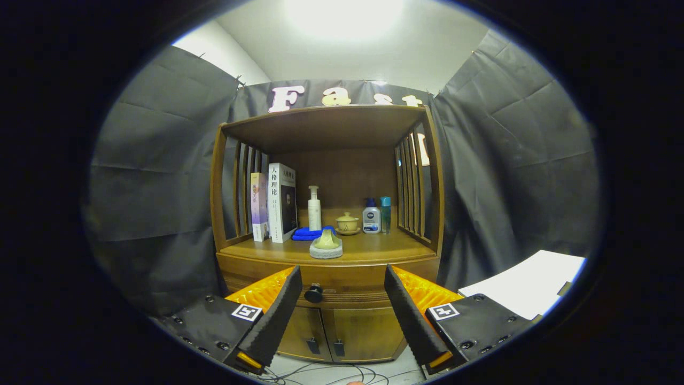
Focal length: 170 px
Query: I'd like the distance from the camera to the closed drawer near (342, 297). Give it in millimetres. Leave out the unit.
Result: 322
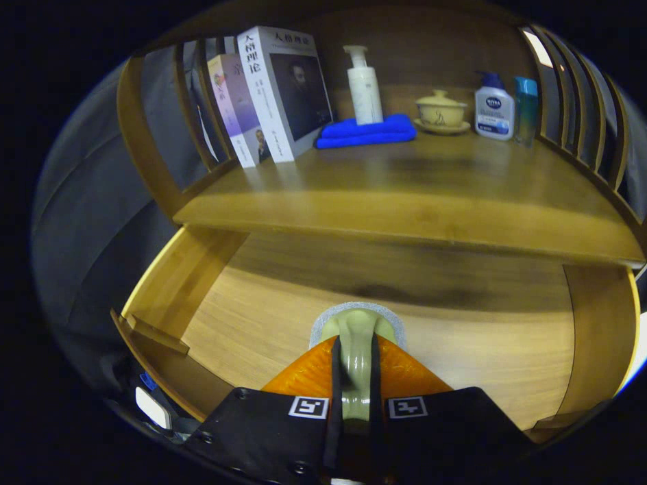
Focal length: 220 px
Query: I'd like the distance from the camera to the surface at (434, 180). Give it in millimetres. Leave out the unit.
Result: 171
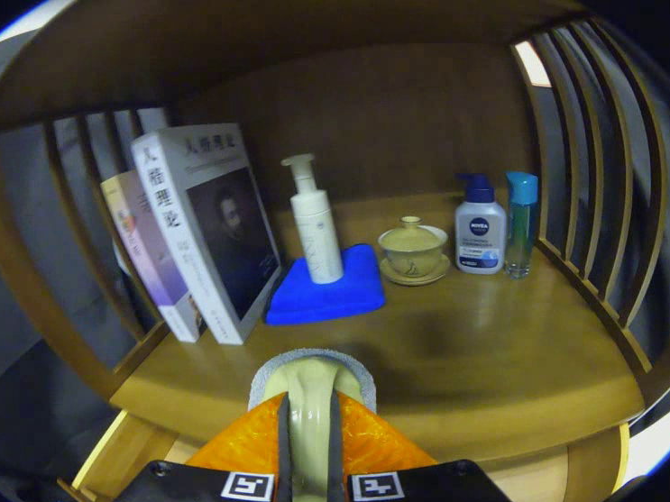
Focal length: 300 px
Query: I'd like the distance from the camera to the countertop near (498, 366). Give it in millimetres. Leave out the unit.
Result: 207
